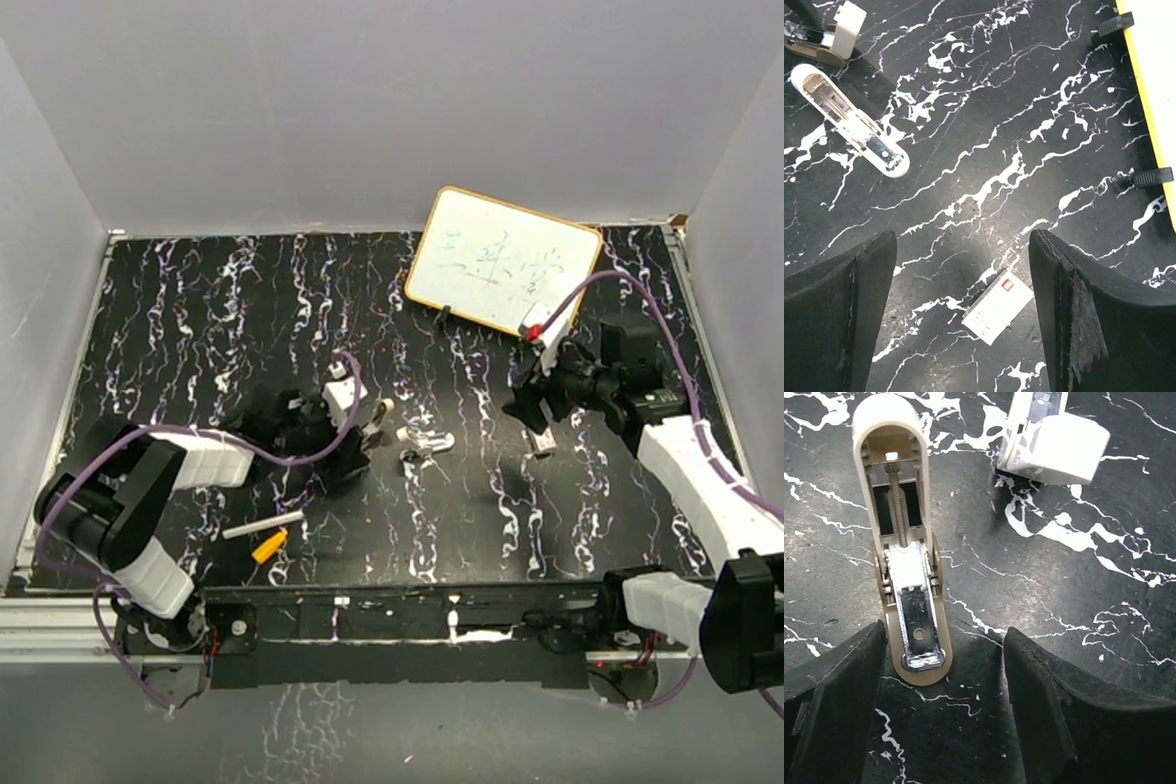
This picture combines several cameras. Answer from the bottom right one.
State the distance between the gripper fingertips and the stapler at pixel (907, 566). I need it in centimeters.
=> about 3.6 centimeters
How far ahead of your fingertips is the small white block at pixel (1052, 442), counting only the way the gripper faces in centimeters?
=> about 1.8 centimeters
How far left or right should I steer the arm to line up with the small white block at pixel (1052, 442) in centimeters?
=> 3.4 centimeters to the right
